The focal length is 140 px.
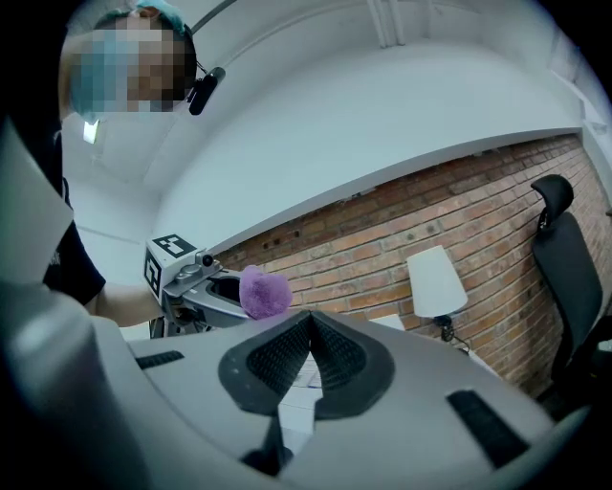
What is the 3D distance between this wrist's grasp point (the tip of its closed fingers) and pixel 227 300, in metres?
0.102

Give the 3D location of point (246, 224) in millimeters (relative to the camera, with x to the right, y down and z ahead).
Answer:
(-296, -77, 645)

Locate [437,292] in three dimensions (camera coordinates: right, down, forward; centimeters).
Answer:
(33.0, 13.3, 28.9)

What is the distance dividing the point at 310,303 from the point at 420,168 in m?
0.706

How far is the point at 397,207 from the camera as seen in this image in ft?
1.679

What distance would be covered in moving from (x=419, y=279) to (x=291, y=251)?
0.518 m

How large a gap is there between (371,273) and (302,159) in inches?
21.61

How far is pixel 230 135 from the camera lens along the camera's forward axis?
1021 millimetres

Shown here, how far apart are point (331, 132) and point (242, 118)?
3.539 feet

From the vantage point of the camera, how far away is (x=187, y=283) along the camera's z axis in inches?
6.05

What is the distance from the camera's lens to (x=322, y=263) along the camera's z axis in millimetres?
597

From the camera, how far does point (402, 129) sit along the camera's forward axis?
0.419 m

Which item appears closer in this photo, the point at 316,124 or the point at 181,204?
the point at 316,124

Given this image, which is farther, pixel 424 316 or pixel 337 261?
pixel 337 261

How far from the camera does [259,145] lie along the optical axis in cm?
76.1

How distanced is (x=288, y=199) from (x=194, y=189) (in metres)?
1.142

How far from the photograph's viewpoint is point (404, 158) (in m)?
0.399

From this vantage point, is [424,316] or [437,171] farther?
[437,171]

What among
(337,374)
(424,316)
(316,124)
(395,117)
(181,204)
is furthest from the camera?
(181,204)

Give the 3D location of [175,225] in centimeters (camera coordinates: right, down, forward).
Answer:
(-136.7, -15.7, 116.4)

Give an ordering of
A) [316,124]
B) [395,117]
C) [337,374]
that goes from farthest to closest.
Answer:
[316,124], [395,117], [337,374]

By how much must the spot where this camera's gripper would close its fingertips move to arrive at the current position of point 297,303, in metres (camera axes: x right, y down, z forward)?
(-0.043, 0.224, 0.497)

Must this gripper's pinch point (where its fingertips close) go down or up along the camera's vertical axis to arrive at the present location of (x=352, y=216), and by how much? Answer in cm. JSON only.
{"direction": "up", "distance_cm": 15.3}

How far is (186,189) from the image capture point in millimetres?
1209

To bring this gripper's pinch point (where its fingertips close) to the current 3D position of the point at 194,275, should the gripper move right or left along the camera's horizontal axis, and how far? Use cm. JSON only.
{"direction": "left", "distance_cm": 14.9}

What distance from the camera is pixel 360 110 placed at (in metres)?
0.518

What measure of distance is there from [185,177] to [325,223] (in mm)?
1844
